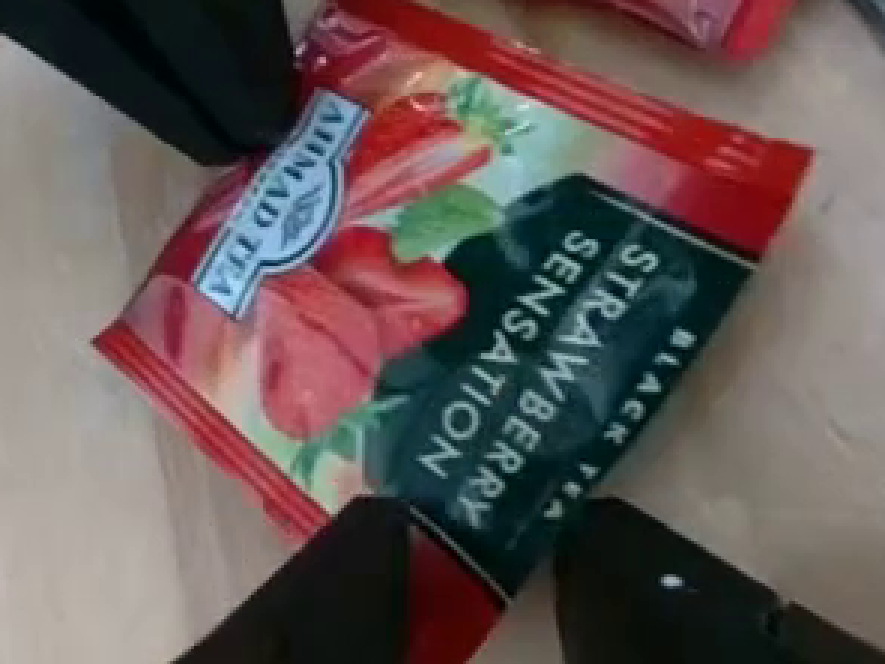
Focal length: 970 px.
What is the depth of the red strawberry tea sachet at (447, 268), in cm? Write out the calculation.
Real size ≈ 6.0 cm
Endpoints: (285, 521), (575, 71)
Size in the image = √((575 - 285)² + (521 - 71)²) = 535 px
Depth = focal length · real size / size in the image = 970 · 6.0 / 535 = 10.9 cm
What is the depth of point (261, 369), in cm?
11.5
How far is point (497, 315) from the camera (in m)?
0.103
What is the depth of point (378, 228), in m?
0.112
